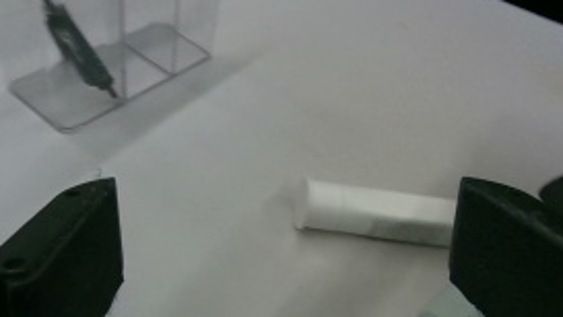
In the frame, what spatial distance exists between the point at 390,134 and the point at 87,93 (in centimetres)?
19.1

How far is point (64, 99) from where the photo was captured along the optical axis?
23.0 centimetres

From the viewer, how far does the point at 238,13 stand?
37.8 cm

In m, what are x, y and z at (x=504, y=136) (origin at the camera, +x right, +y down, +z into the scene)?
(0.159, -0.015, 0.332)

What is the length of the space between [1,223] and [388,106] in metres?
0.253

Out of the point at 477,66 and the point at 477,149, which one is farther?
the point at 477,66

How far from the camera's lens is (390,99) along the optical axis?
0.334m

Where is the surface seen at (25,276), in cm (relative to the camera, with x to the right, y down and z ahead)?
(-3.5, 1.6, 5.9)

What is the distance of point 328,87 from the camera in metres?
0.329

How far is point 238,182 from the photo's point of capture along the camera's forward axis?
246mm

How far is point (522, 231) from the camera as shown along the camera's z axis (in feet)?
0.267

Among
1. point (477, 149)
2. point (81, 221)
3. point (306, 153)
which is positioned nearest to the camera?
point (81, 221)

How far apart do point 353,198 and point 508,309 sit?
5.45 inches

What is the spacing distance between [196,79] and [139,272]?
0.494ft

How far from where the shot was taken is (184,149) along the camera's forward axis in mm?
255

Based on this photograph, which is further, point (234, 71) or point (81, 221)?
point (234, 71)

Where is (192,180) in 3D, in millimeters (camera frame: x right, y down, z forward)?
(-48, 12, 240)

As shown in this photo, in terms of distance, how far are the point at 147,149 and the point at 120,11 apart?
0.244 feet

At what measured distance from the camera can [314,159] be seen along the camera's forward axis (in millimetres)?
272

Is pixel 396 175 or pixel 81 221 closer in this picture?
pixel 81 221

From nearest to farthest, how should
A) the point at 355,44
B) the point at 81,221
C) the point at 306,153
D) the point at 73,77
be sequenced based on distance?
1. the point at 81,221
2. the point at 73,77
3. the point at 306,153
4. the point at 355,44

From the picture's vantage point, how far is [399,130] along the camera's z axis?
0.311 meters

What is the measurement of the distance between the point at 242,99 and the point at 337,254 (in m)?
0.125
